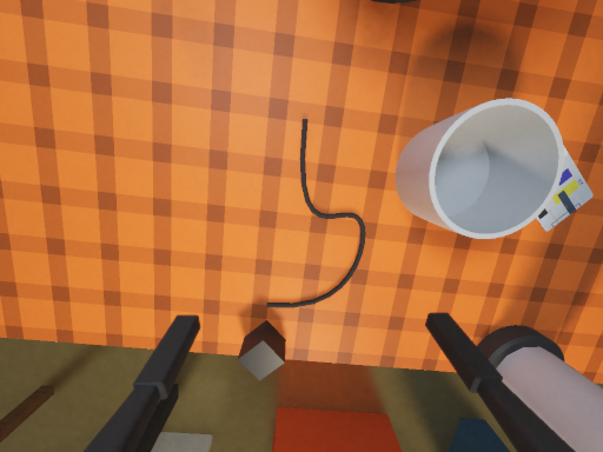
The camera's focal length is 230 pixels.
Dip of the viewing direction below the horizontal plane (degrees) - 78°
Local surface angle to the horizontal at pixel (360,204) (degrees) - 0°
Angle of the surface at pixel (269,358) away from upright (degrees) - 89°
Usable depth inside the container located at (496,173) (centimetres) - 5 cm
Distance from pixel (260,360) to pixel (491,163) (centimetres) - 28 cm
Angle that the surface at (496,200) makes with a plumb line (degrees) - 3°
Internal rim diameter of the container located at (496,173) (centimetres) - 9 cm
